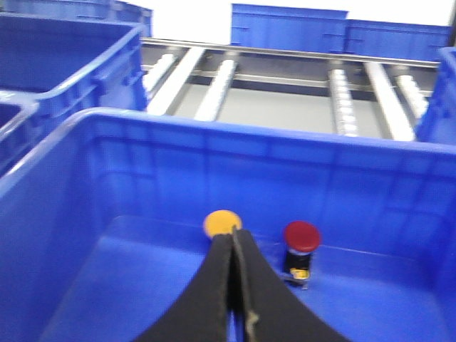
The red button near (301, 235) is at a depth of 36 cm.
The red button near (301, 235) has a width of 4 cm.
